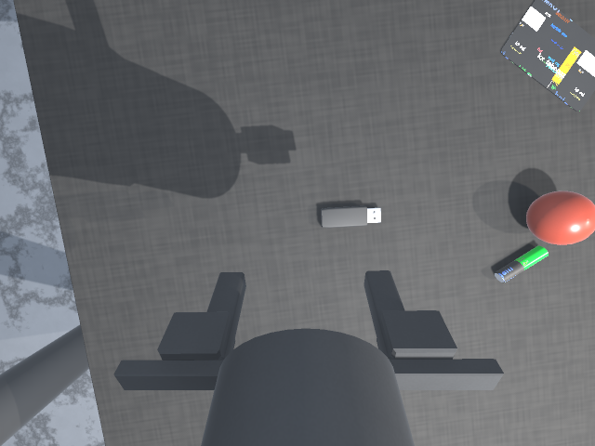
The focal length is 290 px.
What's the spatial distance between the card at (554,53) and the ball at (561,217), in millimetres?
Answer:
Approximately 139 mm
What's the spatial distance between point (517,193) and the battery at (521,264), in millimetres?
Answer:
Approximately 60 mm
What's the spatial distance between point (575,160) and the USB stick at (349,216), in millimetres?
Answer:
Approximately 203 mm
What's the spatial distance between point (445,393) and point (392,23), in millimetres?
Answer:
Approximately 322 mm
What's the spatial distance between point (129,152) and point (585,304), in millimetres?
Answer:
Approximately 416 mm
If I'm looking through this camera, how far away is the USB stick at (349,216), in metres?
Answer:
Approximately 0.238 m
